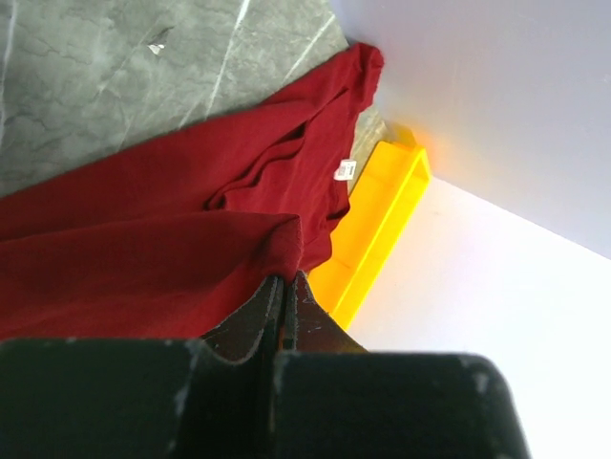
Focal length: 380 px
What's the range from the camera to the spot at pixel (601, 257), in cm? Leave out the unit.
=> 61.8
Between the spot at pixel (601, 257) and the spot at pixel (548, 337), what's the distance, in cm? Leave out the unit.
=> 15.9
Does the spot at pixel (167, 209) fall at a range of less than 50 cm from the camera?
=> yes
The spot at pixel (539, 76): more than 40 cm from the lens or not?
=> no
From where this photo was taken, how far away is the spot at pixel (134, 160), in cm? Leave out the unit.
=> 17.6
